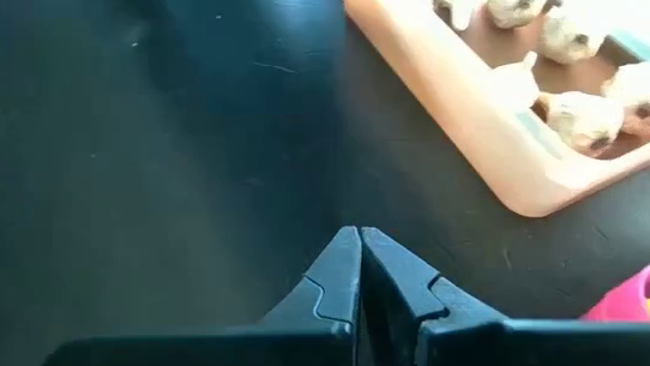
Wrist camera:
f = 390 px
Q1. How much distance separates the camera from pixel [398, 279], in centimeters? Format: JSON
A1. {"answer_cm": 7.3}

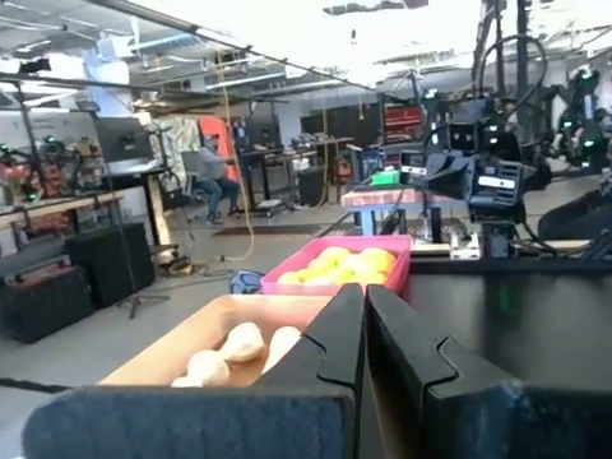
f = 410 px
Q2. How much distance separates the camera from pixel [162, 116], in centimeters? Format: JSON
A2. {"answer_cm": 520.9}

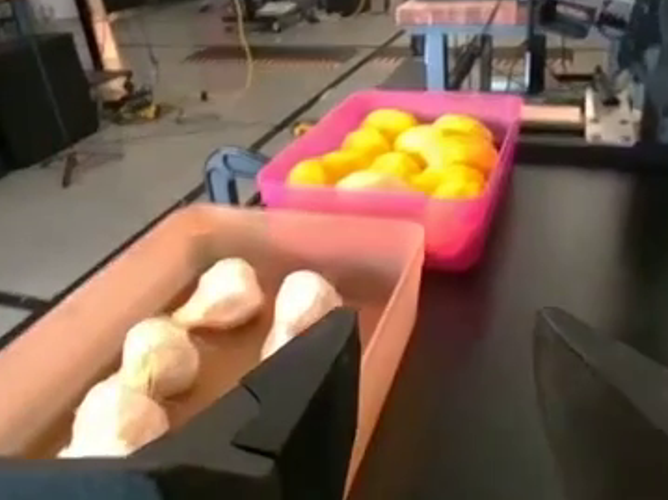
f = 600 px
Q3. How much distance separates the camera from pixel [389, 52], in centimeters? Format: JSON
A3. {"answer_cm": 450.9}

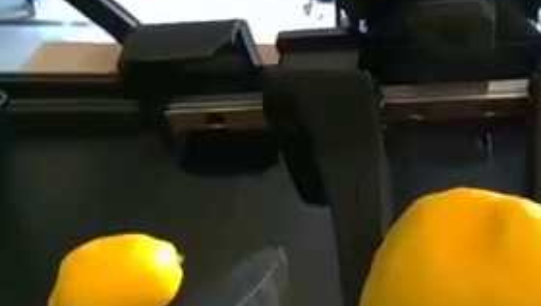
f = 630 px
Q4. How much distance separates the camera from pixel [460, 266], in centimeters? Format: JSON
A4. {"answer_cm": 10.3}

